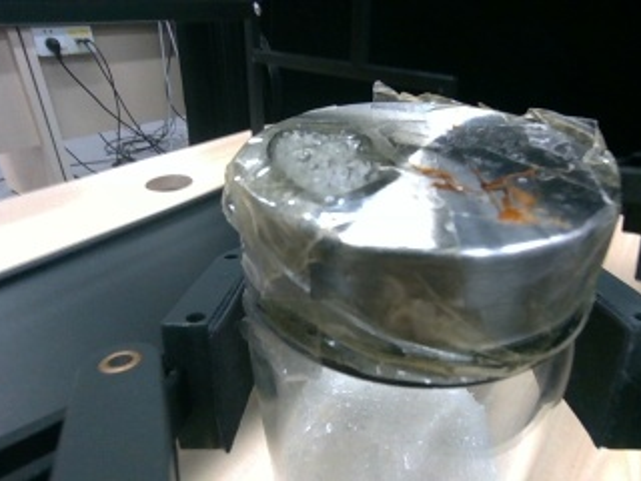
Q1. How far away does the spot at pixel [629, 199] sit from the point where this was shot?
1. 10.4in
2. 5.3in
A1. 1

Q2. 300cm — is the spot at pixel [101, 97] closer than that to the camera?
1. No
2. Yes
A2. 2

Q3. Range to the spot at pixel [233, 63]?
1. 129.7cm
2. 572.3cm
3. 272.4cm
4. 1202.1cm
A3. 1

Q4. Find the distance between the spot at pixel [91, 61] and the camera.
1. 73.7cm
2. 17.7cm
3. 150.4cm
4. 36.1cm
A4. 3

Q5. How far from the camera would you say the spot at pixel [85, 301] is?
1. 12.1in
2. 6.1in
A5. 1

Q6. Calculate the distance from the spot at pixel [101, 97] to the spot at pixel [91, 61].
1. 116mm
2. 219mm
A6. 1

